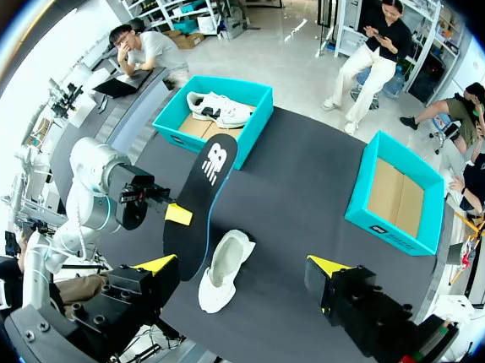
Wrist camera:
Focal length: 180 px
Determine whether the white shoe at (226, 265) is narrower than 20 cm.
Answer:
yes
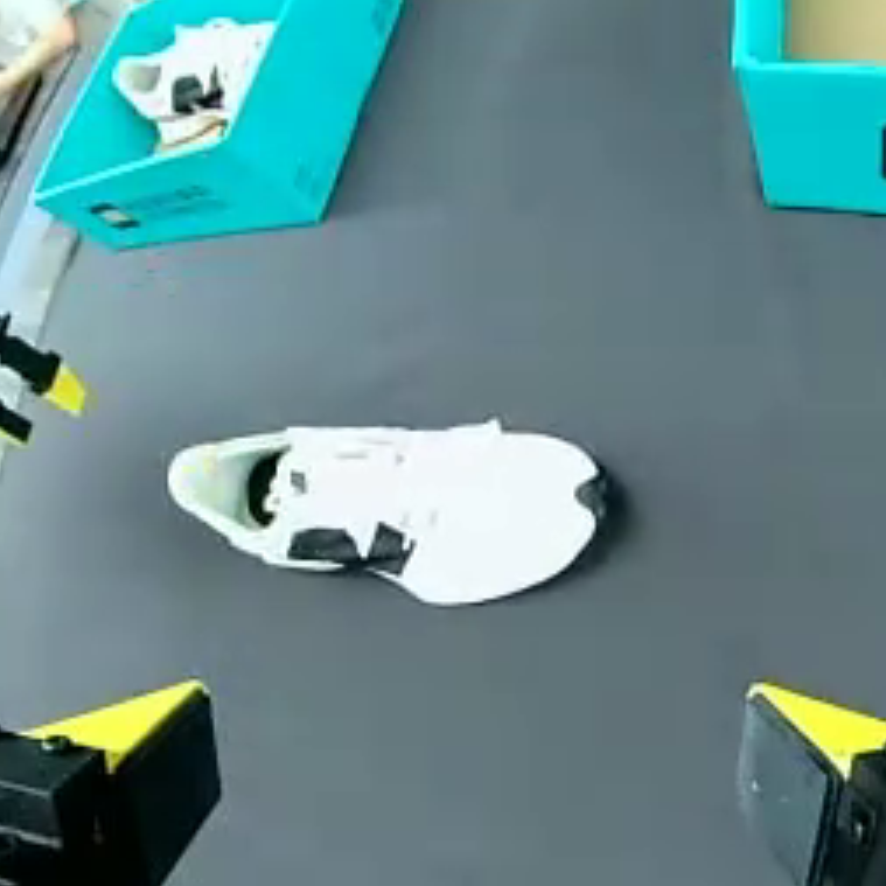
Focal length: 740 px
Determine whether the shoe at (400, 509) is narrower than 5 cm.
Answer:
no
